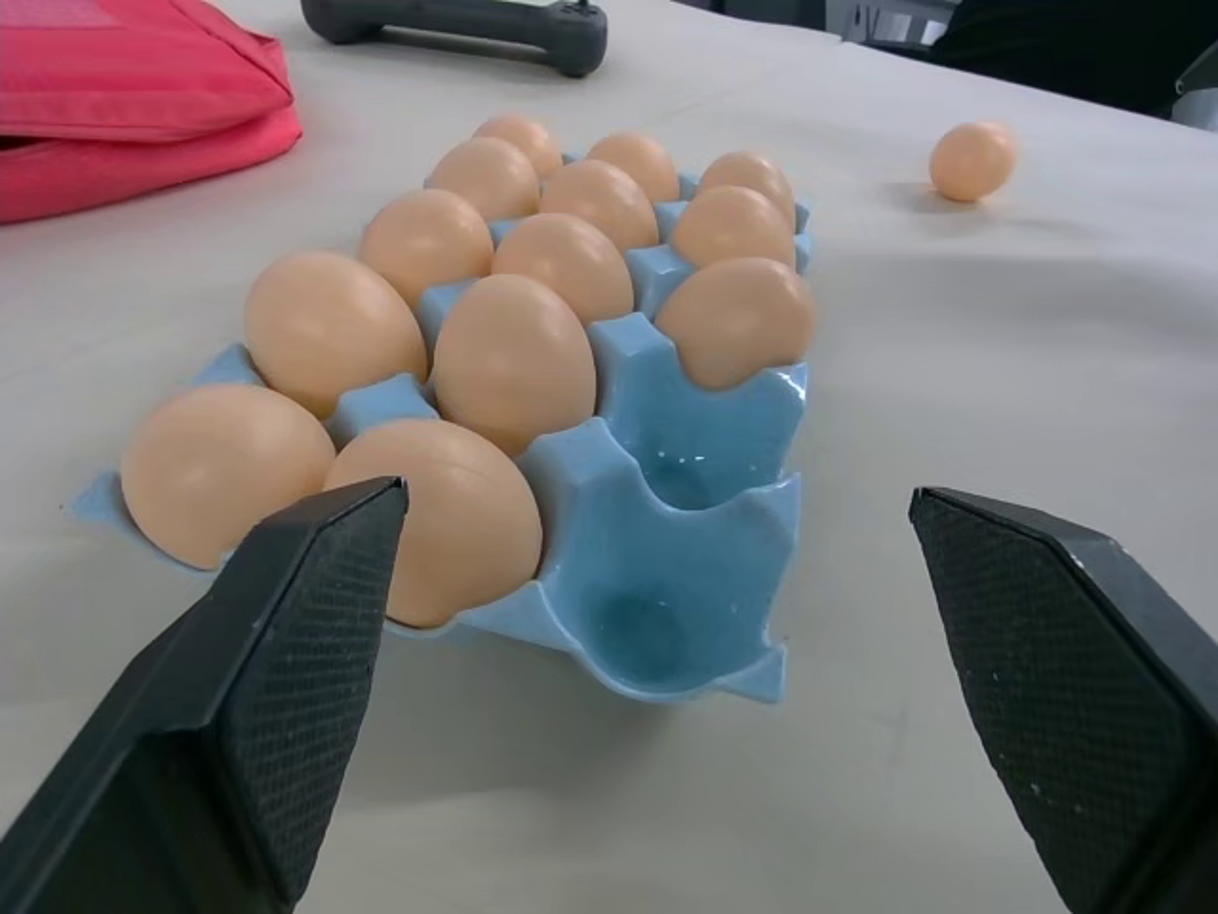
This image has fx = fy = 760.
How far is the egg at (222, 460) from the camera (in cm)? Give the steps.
Physical size: about 3.5 cm
Edges: (136, 525), (297, 406)
Size in pixels = sqrt((297 - 136)^2 + (525 - 406)^2) = 200 px
Depth = focal length * physical size / size in pixels = 760 * 3.5 / 200 = 13.3 cm
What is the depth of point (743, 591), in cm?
14.7
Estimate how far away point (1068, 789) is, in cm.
7.0
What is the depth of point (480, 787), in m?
0.131
